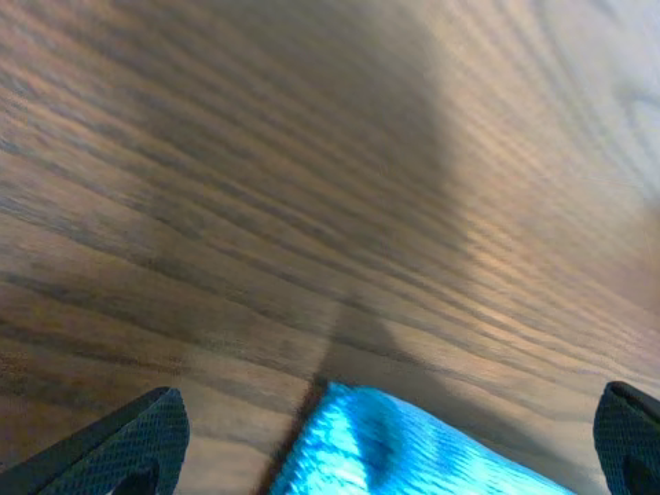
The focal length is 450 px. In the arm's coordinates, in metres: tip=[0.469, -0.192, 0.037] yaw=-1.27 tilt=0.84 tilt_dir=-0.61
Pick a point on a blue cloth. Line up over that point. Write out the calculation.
Blue cloth: pixel (374, 447)
Where the gripper would land: (280, 367)
Offset right in the picture ~ 0.022 m
Offset up in the picture ~ -0.024 m
Picture right, in the arm's axes = (cos(yaw), sin(yaw)) = (cos(-1.27), sin(-1.27)) = (0.296, -0.955)
Picture up, in the arm's axes = (-sin(yaw), cos(yaw)) = (0.955, 0.296)
Move = offset right * picture right + offset up * picture up = 0.022 * (0.296, -0.955) + (-0.024) * (0.955, 0.296) = (-0.016, -0.028) m
Target = tip + move = (0.469, -0.192) + (-0.016, -0.028) = (0.453, -0.220) m
Distance to move = sqrt((-0.016)**2 + (-0.028)**2) = 0.032 m
Already lined up (within 0.02 m)? 0.032 >= 0.02, so no
